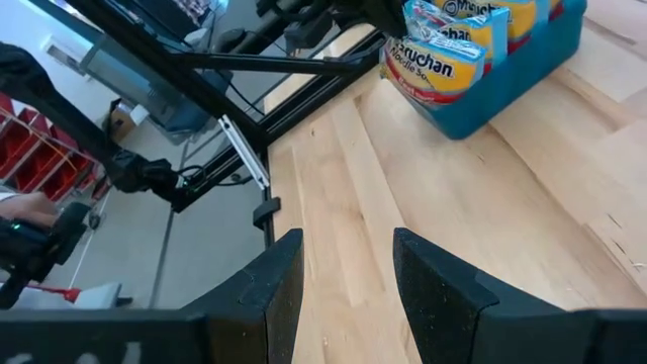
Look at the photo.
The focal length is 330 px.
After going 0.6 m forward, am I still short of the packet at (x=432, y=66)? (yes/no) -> No.
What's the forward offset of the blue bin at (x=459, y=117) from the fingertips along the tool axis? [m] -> 0.264 m.
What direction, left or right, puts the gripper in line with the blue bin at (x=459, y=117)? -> Right.
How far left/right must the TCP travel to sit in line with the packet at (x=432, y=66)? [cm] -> Right 10.0 cm.
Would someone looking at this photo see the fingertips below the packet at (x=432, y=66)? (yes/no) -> Yes.
